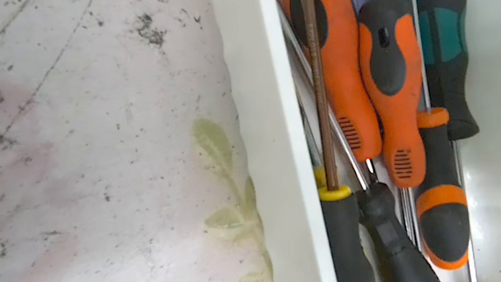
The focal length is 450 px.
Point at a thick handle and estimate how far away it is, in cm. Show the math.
Pixel: (390, 48)
Opposite edges: (367, 93), (421, 88)
Size in pixels = √((421 − 367)² + (93 − 88)²) = 54 px
True size ≈ 2.4 cm
Depth = focal length × true size ÷ size in pixels = 450 × 2.4 ÷ 54 = 20.0 cm
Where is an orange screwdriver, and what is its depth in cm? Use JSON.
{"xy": [332, 11], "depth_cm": 19.8}
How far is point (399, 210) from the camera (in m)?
0.244
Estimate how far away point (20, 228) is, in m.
0.158
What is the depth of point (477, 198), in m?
0.274
